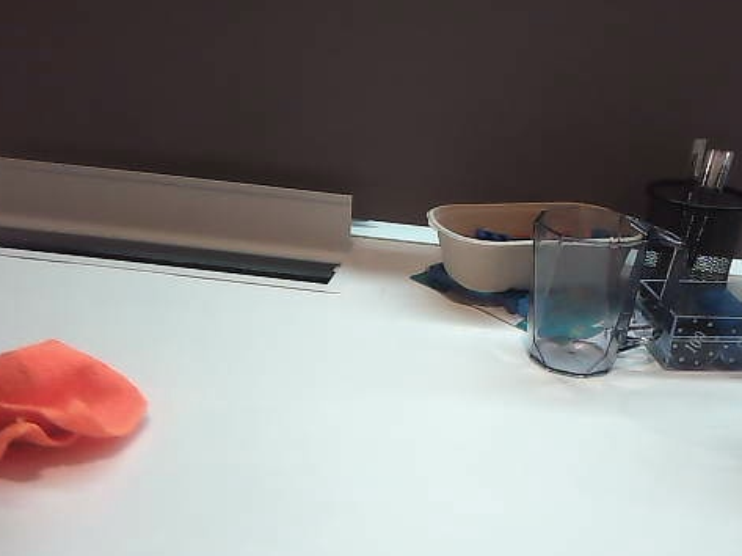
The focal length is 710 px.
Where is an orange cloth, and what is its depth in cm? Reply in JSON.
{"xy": [47, 395], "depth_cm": 37.0}
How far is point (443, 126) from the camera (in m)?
0.66
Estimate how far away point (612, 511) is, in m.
0.37
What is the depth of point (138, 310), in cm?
54.0
